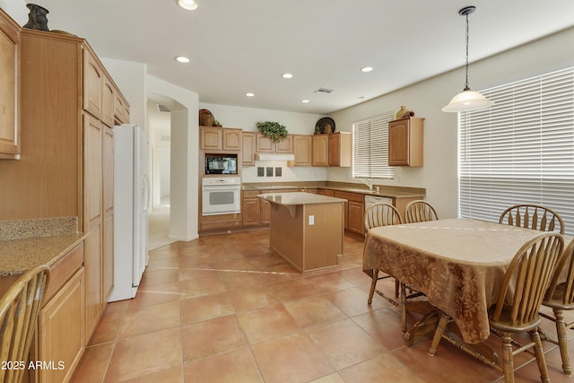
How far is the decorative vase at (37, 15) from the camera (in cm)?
174.8
